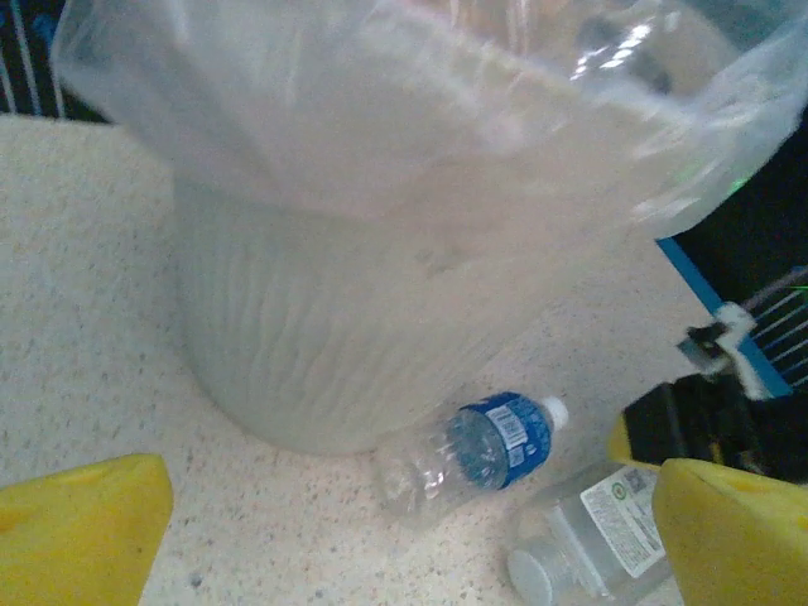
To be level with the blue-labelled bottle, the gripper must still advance 19 cm.
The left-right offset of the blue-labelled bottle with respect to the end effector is 4 cm to the right.
